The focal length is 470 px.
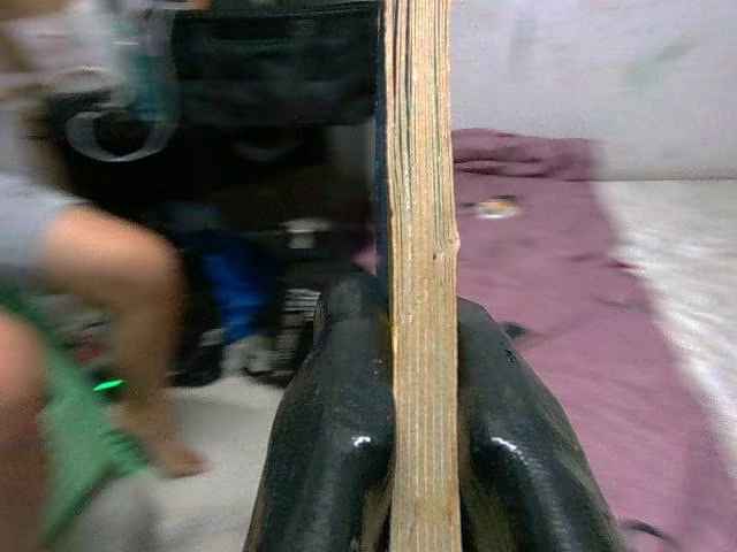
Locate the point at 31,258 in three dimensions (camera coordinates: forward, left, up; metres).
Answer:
(0.747, 0.546, 0.027)

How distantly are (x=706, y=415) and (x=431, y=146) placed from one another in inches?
24.32

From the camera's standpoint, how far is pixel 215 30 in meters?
0.870

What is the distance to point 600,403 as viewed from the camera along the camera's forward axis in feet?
1.791

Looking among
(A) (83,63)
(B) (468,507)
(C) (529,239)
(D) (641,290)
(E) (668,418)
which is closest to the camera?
(B) (468,507)

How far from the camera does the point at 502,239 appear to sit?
3.012ft

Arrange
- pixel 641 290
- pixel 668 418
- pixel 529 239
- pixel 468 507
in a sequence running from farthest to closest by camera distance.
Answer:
pixel 529 239
pixel 641 290
pixel 668 418
pixel 468 507

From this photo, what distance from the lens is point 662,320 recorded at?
0.710m

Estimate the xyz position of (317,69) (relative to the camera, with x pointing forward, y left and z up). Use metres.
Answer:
(0.880, 0.105, 0.388)

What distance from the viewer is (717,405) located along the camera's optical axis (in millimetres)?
556

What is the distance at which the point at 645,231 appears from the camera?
960mm

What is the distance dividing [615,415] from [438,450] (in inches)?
21.69

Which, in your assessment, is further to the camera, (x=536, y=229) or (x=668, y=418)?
(x=536, y=229)

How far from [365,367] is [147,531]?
3.439 feet

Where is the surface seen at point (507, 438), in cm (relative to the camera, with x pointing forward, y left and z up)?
(5.6, -1.6, -2.0)

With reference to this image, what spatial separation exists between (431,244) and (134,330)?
2.944ft

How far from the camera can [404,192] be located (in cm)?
7.3

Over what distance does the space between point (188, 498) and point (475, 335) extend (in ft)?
3.492

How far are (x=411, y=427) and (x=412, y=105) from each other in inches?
1.97

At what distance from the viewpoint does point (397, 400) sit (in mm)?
65

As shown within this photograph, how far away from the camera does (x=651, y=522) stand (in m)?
0.417

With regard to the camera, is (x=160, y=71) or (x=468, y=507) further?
(x=160, y=71)

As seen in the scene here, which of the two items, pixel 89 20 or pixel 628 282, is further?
pixel 89 20
